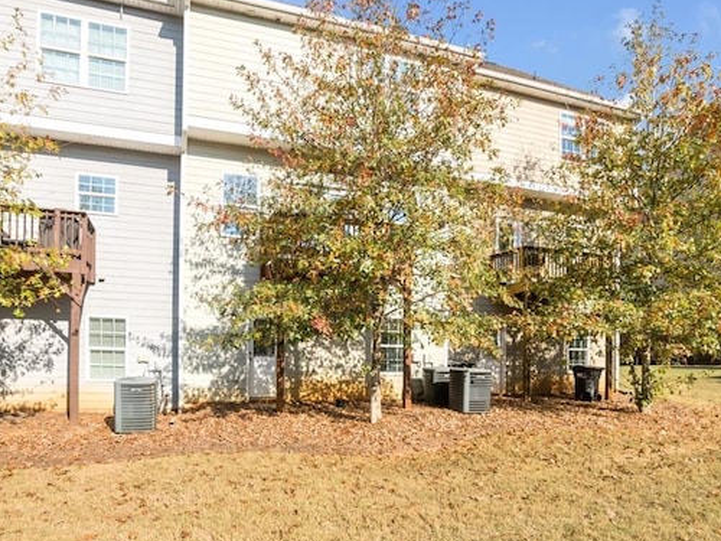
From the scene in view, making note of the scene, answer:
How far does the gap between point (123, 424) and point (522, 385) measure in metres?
10.1

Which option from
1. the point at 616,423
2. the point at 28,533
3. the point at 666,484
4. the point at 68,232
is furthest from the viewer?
the point at 616,423

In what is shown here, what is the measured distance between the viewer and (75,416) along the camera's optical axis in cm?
916

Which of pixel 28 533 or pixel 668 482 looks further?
pixel 668 482

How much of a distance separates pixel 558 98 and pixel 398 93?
7863 mm

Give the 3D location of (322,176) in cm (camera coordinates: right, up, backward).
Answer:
(-69, 166, -931)

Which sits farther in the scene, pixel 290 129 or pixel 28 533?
pixel 290 129

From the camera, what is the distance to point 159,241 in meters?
11.1

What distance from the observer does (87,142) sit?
10490 mm

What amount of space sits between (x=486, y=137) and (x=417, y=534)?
710 centimetres

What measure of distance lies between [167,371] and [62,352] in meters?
2.12

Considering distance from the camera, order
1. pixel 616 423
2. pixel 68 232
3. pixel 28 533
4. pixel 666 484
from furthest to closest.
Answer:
pixel 616 423, pixel 68 232, pixel 666 484, pixel 28 533

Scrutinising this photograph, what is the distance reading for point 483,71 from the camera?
14.9 metres

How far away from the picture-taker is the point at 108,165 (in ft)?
35.4

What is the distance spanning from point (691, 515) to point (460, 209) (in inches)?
216

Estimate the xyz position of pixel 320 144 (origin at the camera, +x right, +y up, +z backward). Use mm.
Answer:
(-716, 2230, -9315)

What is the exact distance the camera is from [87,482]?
6272mm

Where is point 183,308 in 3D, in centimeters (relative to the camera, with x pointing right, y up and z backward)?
(-374, -79, -1088)

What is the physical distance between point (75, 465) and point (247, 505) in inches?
118

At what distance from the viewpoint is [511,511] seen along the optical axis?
5591 mm

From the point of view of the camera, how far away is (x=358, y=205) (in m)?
8.76

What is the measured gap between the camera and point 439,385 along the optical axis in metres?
12.3

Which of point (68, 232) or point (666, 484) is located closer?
point (666, 484)
